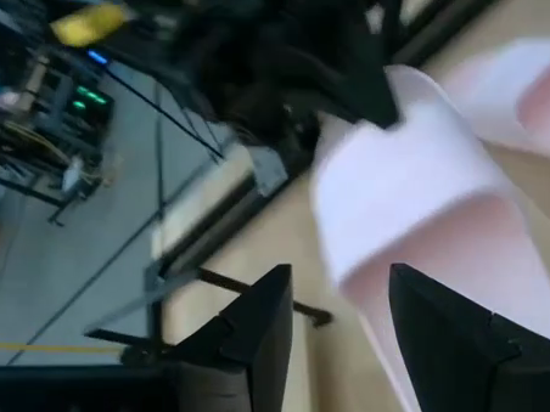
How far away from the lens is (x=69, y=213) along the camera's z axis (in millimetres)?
4276

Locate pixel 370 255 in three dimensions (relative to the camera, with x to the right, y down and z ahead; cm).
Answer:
(4.4, 2.3, 17.8)

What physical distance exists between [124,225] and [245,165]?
2.66 meters

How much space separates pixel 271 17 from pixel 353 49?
0.05 metres

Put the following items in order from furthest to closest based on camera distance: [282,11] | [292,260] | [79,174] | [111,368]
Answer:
[79,174] > [292,260] > [282,11] > [111,368]

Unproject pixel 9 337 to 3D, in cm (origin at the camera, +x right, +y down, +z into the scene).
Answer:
(-256.7, 127.4, 395.2)

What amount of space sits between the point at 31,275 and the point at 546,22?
4913 mm

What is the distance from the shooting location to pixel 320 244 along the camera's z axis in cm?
49.1

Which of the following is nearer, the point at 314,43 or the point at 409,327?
the point at 409,327

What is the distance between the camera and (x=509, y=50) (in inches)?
13.74

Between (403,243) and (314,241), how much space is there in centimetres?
32.4

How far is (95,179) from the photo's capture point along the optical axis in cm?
402.3

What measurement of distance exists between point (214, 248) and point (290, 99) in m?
0.43

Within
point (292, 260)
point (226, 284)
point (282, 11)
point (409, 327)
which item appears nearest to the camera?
point (409, 327)

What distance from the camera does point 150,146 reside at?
3.42 meters

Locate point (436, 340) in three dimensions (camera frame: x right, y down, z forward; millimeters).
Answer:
(32, 26, 75)

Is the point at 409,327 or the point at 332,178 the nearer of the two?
the point at 409,327

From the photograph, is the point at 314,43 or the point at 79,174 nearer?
the point at 314,43

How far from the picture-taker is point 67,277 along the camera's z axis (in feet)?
11.52

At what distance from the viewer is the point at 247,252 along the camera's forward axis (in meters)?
0.59

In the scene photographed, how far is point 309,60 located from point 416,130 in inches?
2.69

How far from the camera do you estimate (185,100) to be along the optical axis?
246 millimetres

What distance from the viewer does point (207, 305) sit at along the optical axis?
604 mm
